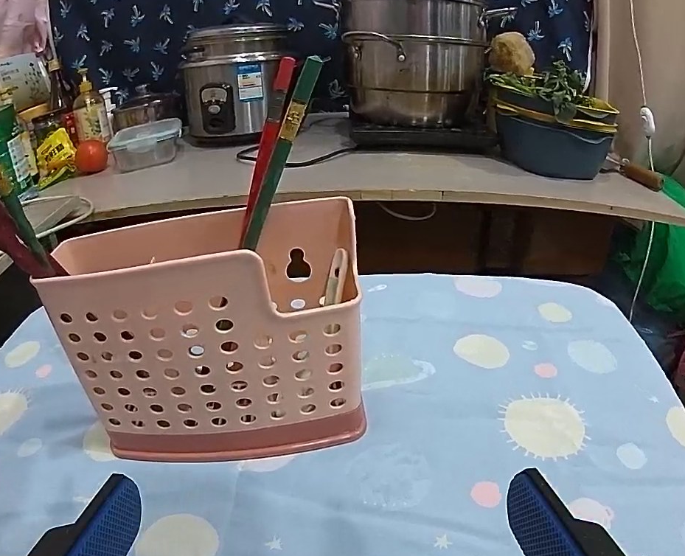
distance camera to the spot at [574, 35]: 36.1 inches
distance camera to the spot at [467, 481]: 10.1 inches
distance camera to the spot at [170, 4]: 39.1 inches
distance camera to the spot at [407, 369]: 13.9 inches
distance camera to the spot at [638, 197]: 27.5 inches
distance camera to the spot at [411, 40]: 28.5 inches
